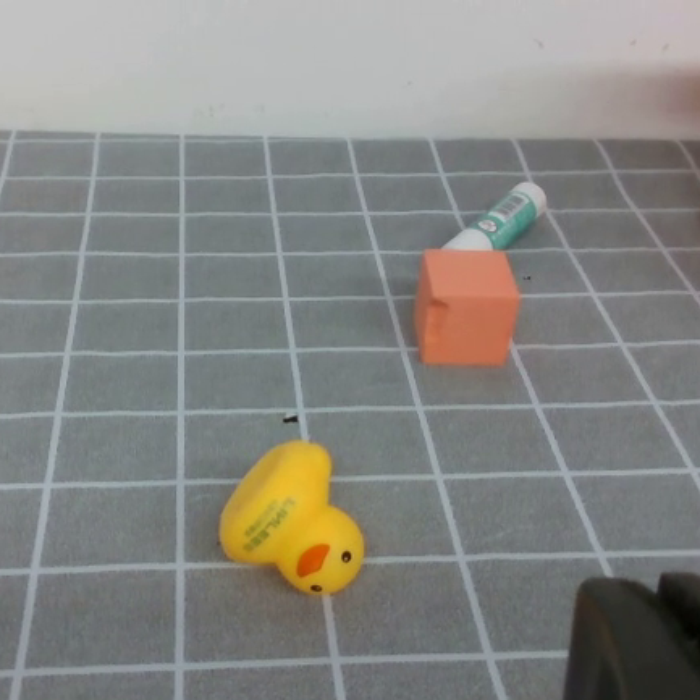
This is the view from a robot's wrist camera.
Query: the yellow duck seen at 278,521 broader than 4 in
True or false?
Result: false
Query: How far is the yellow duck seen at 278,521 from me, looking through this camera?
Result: around 0.309 m
